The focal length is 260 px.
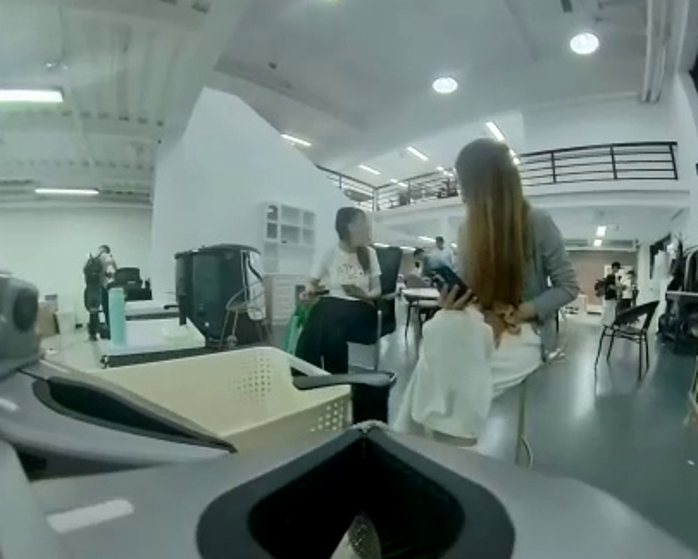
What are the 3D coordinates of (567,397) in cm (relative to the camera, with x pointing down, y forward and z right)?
(78.2, 132.3, 149.2)

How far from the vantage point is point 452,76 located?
444.0 centimetres

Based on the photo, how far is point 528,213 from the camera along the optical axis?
0.721 meters

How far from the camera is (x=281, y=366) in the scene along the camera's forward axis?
42.5 cm

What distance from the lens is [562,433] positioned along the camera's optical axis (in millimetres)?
958

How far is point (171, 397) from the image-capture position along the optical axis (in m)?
0.353

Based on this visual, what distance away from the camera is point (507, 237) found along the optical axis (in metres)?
0.720

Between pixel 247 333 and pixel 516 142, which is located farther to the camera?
pixel 516 142

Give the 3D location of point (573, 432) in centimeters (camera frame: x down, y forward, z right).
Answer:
(78.1, 94.9, 117.3)

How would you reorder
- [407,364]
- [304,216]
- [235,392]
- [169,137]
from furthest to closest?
[304,216] > [169,137] > [407,364] > [235,392]

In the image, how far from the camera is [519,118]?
15.517 feet

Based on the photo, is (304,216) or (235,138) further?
(304,216)

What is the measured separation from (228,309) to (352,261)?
5.161 ft

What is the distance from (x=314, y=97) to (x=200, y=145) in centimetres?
385.7

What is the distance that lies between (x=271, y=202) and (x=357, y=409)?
421.3 cm

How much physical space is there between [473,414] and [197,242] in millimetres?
3612

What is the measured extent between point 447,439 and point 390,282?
1156 mm

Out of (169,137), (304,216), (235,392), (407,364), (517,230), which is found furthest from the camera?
(304,216)

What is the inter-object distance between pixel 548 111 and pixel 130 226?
8814 millimetres

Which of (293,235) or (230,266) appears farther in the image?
(293,235)

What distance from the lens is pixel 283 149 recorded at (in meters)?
4.242

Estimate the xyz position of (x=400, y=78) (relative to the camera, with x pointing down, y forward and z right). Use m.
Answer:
(-4.306, 4.815, 1.031)

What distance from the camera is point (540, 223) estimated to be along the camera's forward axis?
0.715 meters
